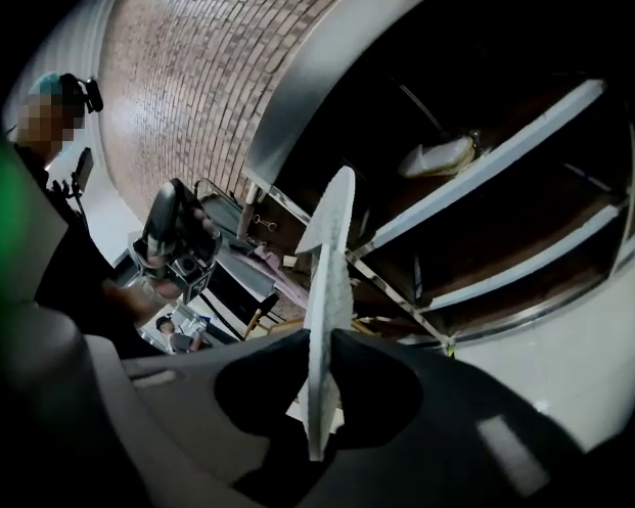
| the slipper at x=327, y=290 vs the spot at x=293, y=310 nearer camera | slipper at x=327, y=290 |
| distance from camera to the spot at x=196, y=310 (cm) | 220.9 |
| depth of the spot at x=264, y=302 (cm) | 100.4 |
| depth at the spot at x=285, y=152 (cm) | 22.9 |
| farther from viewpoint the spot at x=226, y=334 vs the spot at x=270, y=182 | spot at x=226, y=334 |
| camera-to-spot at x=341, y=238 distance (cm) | 12.0 |
